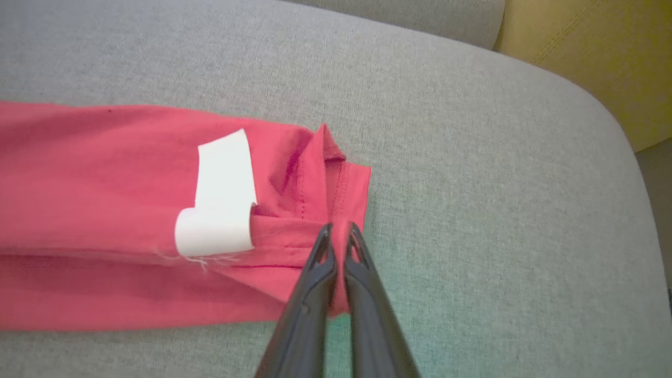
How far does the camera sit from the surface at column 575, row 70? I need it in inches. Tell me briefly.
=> Around 11.7 inches.
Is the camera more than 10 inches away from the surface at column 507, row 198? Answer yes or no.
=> No
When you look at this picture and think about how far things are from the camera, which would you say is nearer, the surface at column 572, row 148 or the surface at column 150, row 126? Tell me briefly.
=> The surface at column 150, row 126 is nearer the lens.
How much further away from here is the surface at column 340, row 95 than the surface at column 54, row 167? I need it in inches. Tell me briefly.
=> Depth difference is 2.4 inches.
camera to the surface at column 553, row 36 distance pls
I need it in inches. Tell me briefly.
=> The depth is 11.4 inches.
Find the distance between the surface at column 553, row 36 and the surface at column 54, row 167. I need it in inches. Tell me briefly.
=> Best guess: 18.3 inches.
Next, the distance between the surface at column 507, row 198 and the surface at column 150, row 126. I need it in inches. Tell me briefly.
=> roughly 8.5 inches
